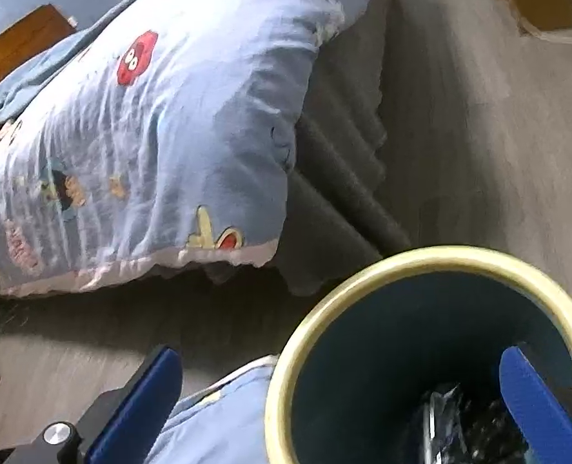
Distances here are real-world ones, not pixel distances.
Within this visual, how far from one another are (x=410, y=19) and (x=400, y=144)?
866 mm

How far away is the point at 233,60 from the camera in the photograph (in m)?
0.323

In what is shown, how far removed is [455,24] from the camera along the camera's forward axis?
1.202m

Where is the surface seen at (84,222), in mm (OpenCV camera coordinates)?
(-347, -18, 619)

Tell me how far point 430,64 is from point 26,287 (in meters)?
1.345

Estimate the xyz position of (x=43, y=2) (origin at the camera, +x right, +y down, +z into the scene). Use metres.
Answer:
(-1.853, -1.666, 2.150)

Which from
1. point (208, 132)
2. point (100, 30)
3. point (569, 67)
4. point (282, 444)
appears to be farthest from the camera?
point (569, 67)

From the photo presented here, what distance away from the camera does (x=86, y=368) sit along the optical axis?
91.8cm

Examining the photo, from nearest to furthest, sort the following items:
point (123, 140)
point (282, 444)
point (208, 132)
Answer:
point (282, 444)
point (208, 132)
point (123, 140)

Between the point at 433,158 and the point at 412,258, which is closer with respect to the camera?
the point at 412,258

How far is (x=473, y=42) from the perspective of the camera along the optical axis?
105.8 cm

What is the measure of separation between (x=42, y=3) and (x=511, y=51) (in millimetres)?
2988

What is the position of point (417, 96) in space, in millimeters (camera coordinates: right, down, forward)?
(348, -372, 988)

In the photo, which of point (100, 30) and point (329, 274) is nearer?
point (329, 274)

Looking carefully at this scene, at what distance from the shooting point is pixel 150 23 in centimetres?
43.0

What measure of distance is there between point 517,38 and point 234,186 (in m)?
1.140

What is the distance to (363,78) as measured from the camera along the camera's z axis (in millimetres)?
685

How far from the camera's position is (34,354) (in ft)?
3.647

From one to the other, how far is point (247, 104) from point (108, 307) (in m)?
0.909

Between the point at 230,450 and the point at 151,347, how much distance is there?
0.576 metres

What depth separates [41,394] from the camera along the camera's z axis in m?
0.955

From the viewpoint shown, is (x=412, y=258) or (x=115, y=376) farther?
(x=115, y=376)

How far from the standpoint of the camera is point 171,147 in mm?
350
